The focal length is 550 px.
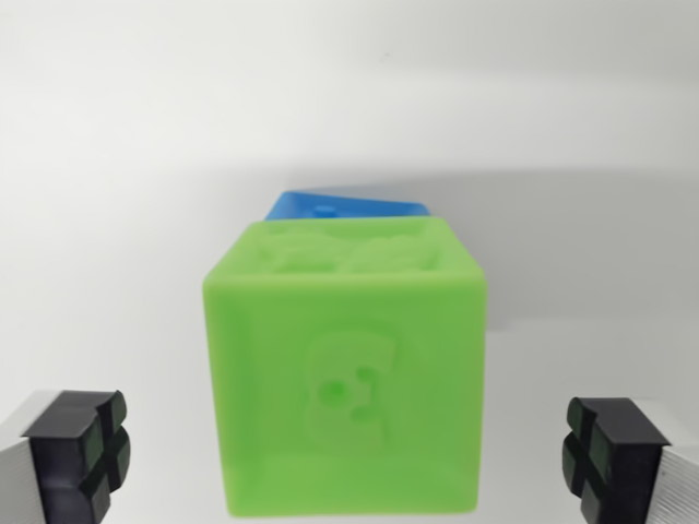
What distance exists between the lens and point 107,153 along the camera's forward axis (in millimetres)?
202

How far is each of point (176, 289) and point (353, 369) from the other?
12.8cm

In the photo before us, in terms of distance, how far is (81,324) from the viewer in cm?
22.2

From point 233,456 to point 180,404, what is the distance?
5.02 inches

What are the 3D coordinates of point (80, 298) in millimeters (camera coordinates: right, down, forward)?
(-109, 14, 219)

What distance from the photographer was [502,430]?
23.5 cm

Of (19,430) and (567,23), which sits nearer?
(19,430)

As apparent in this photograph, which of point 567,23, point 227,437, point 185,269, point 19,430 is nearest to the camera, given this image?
point 19,430

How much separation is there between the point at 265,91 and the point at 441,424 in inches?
5.26

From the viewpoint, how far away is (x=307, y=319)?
4.25 inches

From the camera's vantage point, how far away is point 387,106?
19.7 centimetres

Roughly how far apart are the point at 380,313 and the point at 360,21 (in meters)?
0.123

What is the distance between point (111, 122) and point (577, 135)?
0.167m

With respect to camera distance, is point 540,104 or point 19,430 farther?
point 540,104

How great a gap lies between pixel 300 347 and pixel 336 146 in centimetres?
10.9

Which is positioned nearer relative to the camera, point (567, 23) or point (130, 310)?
point (567, 23)

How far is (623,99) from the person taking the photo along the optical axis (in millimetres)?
196

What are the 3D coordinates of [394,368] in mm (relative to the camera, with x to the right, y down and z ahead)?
(8, 21, 112)

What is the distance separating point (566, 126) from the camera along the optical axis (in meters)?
0.199

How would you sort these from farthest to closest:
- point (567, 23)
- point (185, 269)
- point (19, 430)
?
point (185, 269)
point (567, 23)
point (19, 430)

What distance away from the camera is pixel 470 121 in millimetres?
198

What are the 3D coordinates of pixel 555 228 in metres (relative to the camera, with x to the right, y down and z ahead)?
(0.075, -0.013, 0.210)

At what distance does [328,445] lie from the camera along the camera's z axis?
11.6 cm
